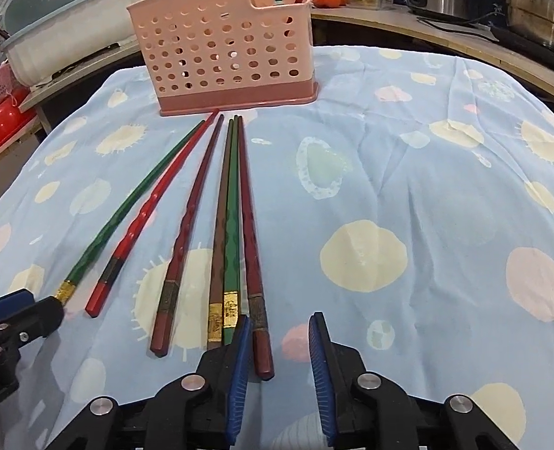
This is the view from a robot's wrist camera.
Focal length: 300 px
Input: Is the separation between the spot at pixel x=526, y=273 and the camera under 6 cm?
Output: no
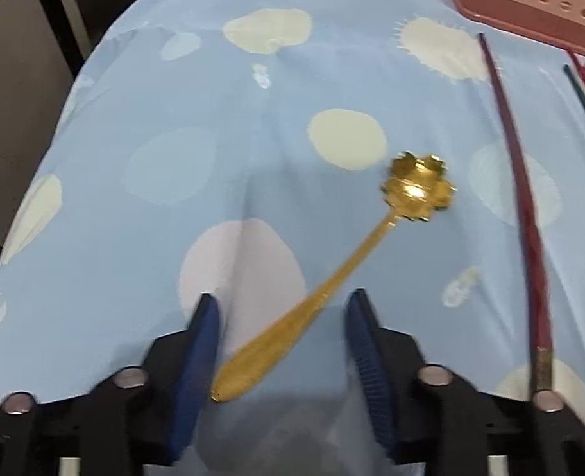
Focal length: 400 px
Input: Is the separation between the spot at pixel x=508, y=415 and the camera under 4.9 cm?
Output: no
